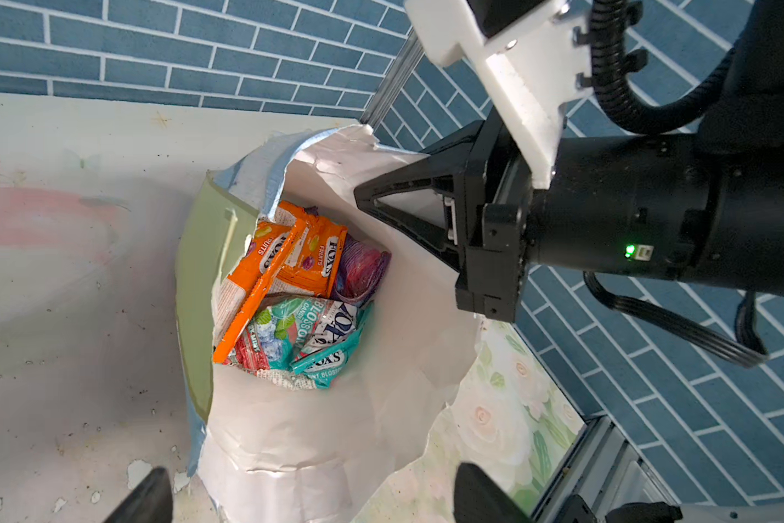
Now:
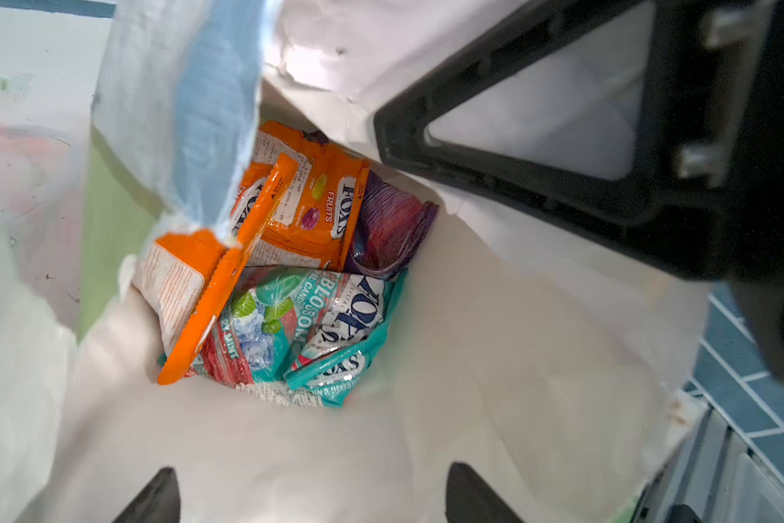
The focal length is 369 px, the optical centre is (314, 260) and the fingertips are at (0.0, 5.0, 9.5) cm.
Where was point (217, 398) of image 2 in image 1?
[244, 381]
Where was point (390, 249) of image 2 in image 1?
[361, 283]
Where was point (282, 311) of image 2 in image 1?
[287, 324]
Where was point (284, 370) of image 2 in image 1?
[289, 361]
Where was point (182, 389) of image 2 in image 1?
[221, 376]
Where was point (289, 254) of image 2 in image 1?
[292, 287]
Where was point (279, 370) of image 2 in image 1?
[286, 361]
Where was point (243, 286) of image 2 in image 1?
[263, 305]
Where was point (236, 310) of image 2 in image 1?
[259, 320]
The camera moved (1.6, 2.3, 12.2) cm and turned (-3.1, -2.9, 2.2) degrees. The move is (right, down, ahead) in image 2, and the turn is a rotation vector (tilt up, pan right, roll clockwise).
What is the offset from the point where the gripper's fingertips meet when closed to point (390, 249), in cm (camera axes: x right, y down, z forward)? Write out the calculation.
Same point in image 1: (361, 283)
Lens distortion: small, but non-square pixels can throw off triangulation
Depth by eye: about 22.6 cm
Right of the camera = (x - centre x) * depth / focal length = (390 - 314) * 22.6 / 369 = 4.7 cm
Down from the camera = (y - centre y) * depth / focal length = (249 - 260) * 22.6 / 369 = -0.7 cm
Offset = (right, down, depth) - fingertips = (4.7, -0.7, 22.6) - (0.0, 5.0, 9.5) = (4.7, -5.7, 13.1) cm
Between the fingers? no
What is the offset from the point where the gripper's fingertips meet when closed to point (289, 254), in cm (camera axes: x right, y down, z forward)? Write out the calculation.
Same point in image 1: (292, 287)
Lens distortion: small, but non-square pixels can throw off triangulation
Depth by eye: about 22.1 cm
Right of the camera = (x - centre x) * depth / focal length = (289 - 314) * 22.1 / 369 = -1.5 cm
Down from the camera = (y - centre y) * depth / focal length = (254 - 260) * 22.1 / 369 = -0.4 cm
Offset = (right, down, depth) - fingertips = (-1.5, -0.4, 22.1) - (0.0, 5.0, 9.5) = (-1.5, -5.4, 12.6) cm
Between the fingers? no
